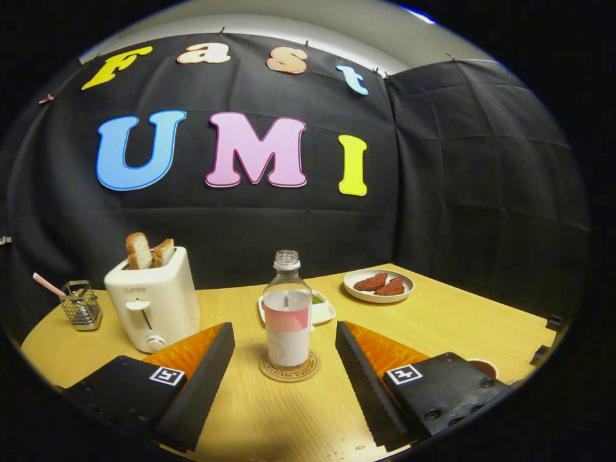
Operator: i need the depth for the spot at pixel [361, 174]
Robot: around 87.8cm
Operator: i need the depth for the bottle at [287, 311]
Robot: around 20.3cm
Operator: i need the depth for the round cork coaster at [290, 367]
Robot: around 22.5cm
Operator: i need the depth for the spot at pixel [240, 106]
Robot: around 56.5cm
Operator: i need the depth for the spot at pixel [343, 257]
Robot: around 86.7cm
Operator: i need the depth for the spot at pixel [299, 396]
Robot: around 17.8cm
